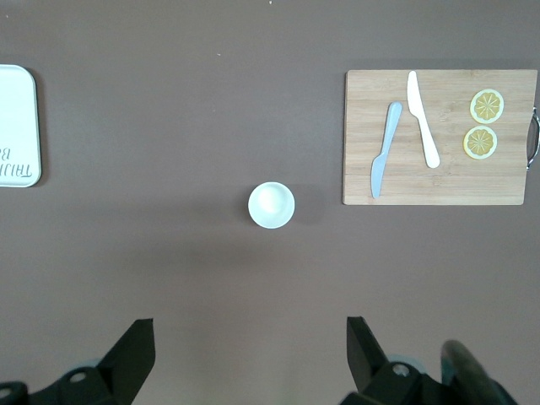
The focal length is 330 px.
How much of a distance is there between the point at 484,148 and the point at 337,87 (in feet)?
0.947

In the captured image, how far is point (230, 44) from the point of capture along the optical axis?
0.580 metres

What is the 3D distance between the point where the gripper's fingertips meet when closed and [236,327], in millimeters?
523

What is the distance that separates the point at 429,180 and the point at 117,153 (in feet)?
1.897

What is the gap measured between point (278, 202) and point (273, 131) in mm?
132

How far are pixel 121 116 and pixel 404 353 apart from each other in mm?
716

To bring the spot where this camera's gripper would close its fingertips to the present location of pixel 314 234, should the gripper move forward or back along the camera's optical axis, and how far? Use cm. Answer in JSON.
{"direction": "forward", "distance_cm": 45.8}

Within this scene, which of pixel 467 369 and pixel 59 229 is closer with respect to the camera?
pixel 467 369

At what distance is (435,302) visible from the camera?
634mm

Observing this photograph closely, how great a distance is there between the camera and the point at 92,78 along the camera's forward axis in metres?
0.592

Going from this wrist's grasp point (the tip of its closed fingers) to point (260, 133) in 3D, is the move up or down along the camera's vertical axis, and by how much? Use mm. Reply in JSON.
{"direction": "up", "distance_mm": 188}

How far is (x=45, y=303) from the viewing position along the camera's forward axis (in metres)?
0.649

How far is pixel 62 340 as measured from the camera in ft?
2.161

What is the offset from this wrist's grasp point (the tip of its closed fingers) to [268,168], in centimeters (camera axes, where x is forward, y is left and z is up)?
(44.4, -0.5, 12.6)

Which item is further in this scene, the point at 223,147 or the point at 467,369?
the point at 223,147

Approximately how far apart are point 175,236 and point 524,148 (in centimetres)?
66.5

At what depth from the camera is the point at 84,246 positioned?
633 millimetres

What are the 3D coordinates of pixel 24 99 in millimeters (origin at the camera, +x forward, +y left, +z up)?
(593, 454, 192)

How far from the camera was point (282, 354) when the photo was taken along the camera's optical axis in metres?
0.654

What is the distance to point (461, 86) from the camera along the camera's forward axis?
0.574m

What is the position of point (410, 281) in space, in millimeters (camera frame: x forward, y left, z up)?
(630, -269, -150)

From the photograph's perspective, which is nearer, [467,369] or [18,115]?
[467,369]

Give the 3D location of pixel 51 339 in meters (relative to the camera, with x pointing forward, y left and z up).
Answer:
(0.659, 0.448, -0.277)

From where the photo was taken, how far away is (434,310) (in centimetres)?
63.7

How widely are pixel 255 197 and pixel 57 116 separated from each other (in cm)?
40.0
